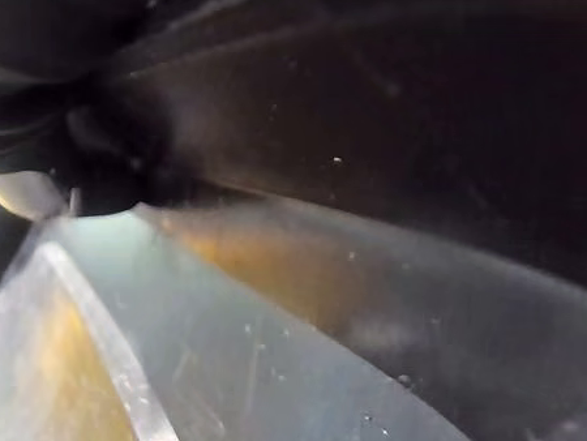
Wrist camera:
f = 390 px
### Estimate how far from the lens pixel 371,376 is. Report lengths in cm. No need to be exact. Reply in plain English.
The depth at pixel 371,376 is 7 centimetres.

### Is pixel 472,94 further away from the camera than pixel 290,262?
No.

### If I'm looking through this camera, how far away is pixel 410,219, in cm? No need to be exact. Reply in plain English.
From where the picture was taken, pixel 410,219 is about 7 centimetres away.

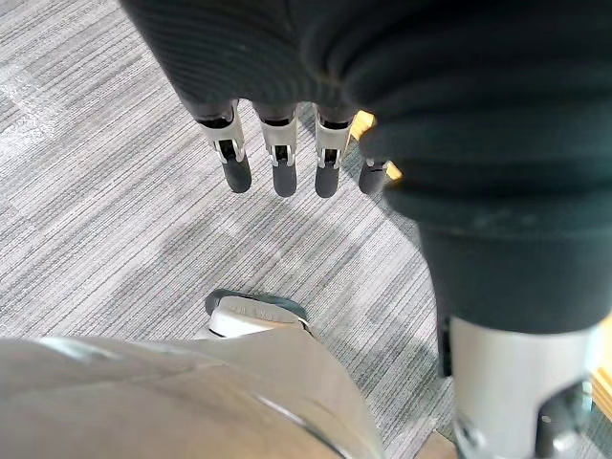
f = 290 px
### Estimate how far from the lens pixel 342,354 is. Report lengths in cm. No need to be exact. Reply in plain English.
The depth at pixel 342,354 is 51 centimetres.

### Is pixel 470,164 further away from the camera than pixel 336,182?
No.

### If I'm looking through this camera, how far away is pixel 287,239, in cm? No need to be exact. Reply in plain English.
From where the picture was taken, pixel 287,239 is about 52 centimetres away.

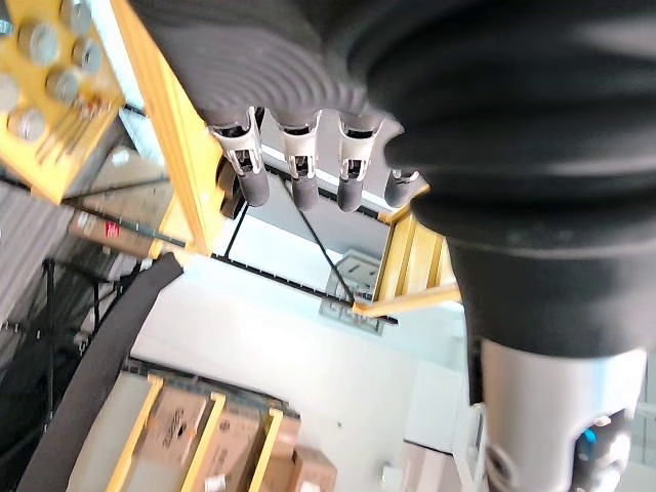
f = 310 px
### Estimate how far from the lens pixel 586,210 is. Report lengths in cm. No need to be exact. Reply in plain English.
The depth at pixel 586,210 is 5 centimetres.

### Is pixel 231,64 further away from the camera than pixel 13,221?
No.

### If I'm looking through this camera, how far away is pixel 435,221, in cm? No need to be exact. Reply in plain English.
From where the picture was taken, pixel 435,221 is about 7 centimetres away.

